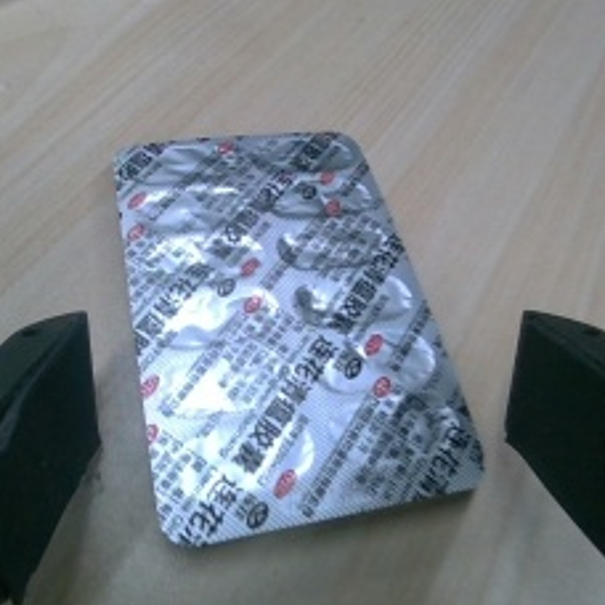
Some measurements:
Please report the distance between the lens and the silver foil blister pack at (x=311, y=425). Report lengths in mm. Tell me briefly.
The distance from the camera to the silver foil blister pack at (x=311, y=425) is 101 mm.

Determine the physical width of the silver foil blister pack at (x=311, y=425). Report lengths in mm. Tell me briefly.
Width-wise, the silver foil blister pack at (x=311, y=425) comes in at 57 mm.

